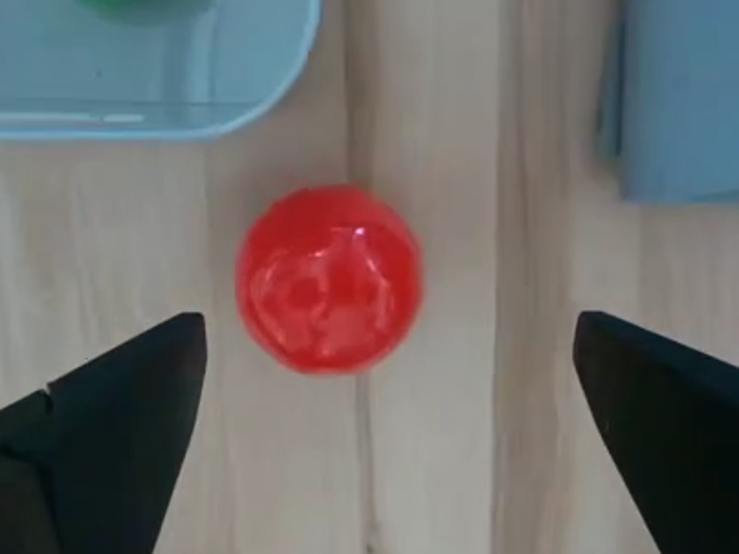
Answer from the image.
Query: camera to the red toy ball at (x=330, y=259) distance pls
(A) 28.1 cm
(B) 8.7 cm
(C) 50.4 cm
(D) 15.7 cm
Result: D
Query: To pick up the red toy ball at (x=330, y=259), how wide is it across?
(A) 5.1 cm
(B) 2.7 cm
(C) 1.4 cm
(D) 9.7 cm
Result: A
